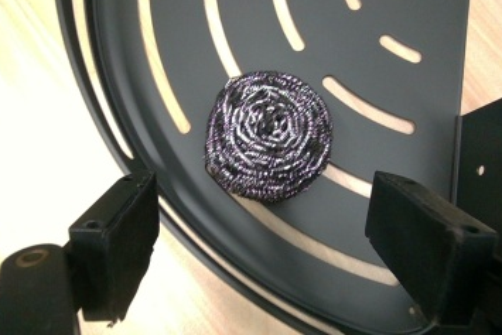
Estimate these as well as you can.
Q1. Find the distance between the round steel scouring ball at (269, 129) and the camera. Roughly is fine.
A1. 13 cm.

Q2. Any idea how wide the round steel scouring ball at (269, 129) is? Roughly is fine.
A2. 6 cm.

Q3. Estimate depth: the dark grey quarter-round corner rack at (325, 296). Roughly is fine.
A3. 16 cm.

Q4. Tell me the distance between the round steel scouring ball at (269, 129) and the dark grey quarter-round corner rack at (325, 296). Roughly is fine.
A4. 10 cm.

